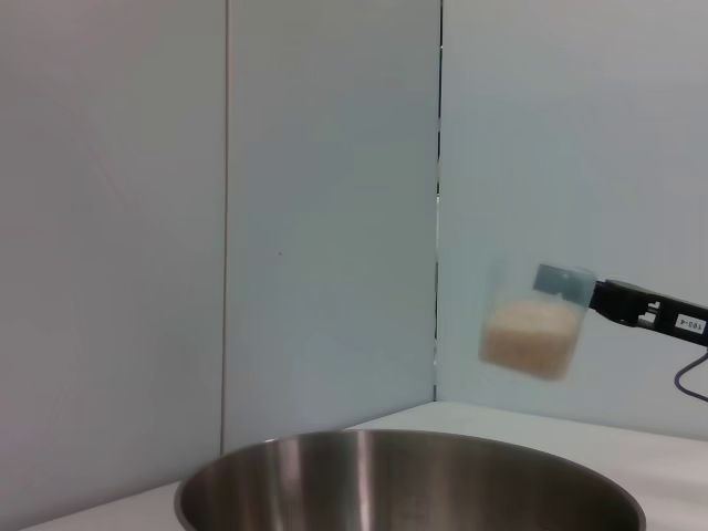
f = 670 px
**Which is at a greater distance from the camera, pixel x=705, y=199 or pixel x=450, y=437?**
Pixel x=705, y=199.

**From this vantage point, how far off is pixel x=178, y=306?**
59.9 centimetres.

**is pixel x=590, y=420 closer than 100 centimetres to the camera**
Yes.

**Can you tell how far pixel x=447, y=496 is from the camera?**
41.2 centimetres.

**Work out how far pixel x=383, y=18 is from the camera's viewpoint.**
83.8 centimetres.

